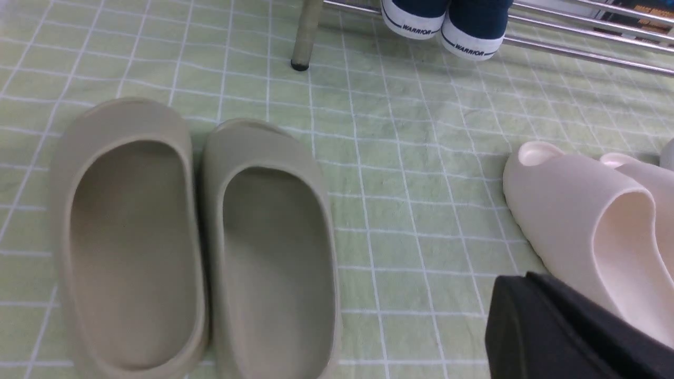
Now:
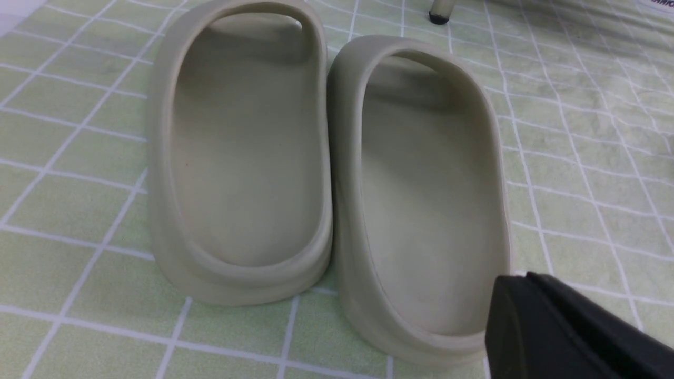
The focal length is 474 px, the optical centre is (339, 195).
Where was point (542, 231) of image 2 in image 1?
[374, 270]
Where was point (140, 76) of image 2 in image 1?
[34, 187]
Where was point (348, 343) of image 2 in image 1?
out of view
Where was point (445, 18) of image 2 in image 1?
[305, 66]
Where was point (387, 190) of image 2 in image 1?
[250, 270]
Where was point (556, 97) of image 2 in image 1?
[395, 135]
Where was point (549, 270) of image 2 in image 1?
[377, 304]
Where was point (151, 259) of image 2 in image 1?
[71, 365]
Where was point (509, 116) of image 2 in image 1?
[356, 162]
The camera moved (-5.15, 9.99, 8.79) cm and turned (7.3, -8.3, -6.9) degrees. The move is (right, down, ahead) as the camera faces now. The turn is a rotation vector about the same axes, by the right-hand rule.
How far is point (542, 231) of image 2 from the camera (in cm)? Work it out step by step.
Match in image 1: (374, 270)
Lens distortion: small
With the camera's turn undone = (374, 270) rotated by (-7.3, 8.3, 6.9) degrees = (433, 344)
Shift in y = 344 - 231 = 113 px
Pixels from centre = 344 - 195 = 149 px
Depth = (focal length * move down - pixels from centre * move ahead) / shift = (474 * 9.99 - 149 * 8.79) / 113 = (4735.26 - 1309.71) / 113 = 3425.55 / 113 = 30.3 cm
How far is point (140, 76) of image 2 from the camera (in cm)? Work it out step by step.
Match in image 1: (34, 187)
Lens distortion: small
With the camera's turn undone = (34, 187) rotated by (-7.3, 8.3, 6.9) degrees = (122, 216)
Shift in y = 216 - 76 = 140 px
Pixels from centre = 216 - 195 = 21 px
Depth = (focal length * move down - pixels from centre * move ahead) / shift = (474 * 9.99 - 21 * 8.79) / 140 = (4735.26 - 184.59) / 140 = 4550.67 / 140 = 32.5 cm
